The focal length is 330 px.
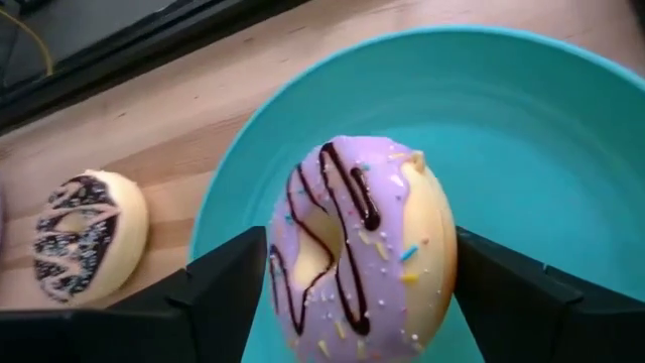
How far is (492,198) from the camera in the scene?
0.423ft

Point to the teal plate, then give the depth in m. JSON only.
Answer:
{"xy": [524, 131], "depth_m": 0.126}

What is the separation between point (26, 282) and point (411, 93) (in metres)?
0.317

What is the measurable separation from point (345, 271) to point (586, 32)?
0.139m

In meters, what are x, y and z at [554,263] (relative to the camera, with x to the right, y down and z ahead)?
(0.080, 0.029, 0.116)

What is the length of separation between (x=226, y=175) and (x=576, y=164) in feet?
0.487

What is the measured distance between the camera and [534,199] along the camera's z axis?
0.123m

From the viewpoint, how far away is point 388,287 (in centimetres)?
7.7

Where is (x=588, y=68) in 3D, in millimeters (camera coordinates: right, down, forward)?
(86, -38, 108)

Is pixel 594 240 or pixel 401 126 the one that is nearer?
pixel 594 240

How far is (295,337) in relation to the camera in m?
0.092

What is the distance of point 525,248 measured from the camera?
12.1 centimetres

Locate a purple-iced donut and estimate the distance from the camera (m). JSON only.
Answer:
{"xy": [353, 242], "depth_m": 0.084}

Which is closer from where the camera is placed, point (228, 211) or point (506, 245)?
point (506, 245)

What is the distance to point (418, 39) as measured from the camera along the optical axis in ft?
0.442

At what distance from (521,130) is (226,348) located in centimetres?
12.5

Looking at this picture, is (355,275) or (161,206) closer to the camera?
(355,275)

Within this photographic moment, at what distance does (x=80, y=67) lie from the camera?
0.866 ft

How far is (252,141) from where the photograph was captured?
0.165 meters
